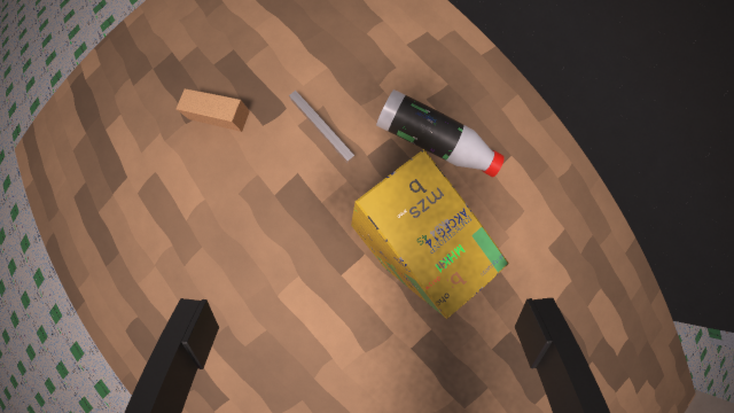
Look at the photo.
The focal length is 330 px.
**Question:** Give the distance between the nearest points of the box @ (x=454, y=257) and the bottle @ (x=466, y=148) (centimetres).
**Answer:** 8cm

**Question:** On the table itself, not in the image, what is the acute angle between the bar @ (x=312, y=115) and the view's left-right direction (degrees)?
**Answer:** 49 degrees

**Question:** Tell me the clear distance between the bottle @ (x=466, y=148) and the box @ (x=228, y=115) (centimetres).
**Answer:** 16cm

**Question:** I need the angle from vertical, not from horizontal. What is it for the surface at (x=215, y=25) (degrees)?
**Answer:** 90 degrees

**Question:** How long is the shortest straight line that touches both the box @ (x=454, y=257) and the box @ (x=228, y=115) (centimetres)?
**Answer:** 18cm

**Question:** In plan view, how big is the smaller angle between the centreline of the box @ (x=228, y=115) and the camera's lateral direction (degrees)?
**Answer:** 15 degrees

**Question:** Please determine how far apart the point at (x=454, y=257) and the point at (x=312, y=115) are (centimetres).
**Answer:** 29cm

